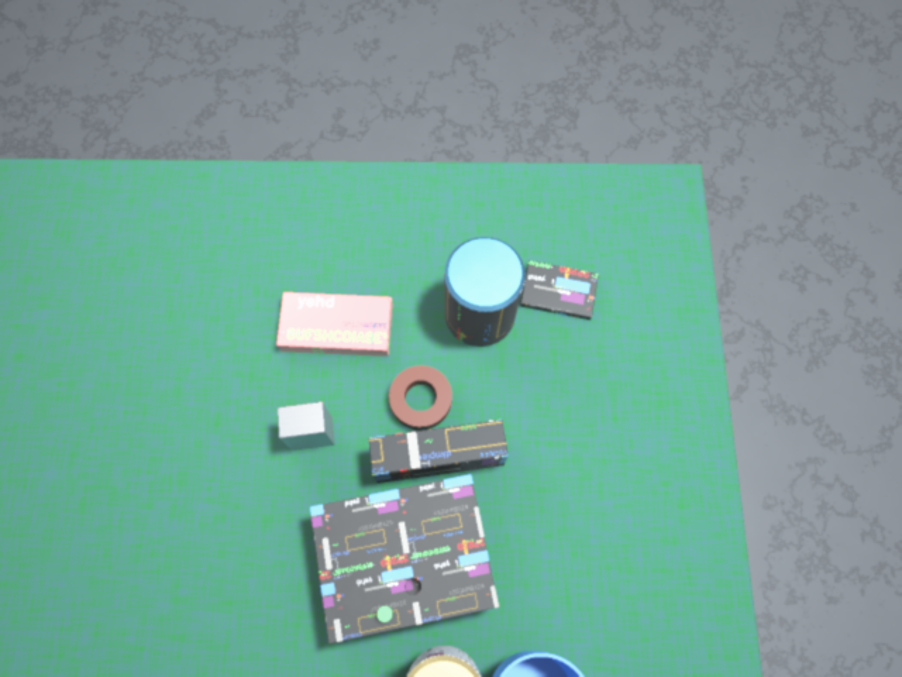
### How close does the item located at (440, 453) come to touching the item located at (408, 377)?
about 1.2 cm

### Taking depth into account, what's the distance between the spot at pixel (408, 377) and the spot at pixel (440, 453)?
about 9.6 cm

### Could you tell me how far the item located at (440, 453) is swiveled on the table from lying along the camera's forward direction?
about 81 degrees

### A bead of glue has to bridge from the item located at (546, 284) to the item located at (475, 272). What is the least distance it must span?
about 0.6 cm

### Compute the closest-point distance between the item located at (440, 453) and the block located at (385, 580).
about 1.2 cm

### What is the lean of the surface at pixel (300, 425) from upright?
about 90 degrees

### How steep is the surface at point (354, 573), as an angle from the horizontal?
about 0 degrees

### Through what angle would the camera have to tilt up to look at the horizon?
about 71 degrees

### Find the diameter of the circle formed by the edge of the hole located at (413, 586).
about 1.4 cm

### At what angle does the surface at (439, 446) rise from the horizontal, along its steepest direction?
about 0 degrees

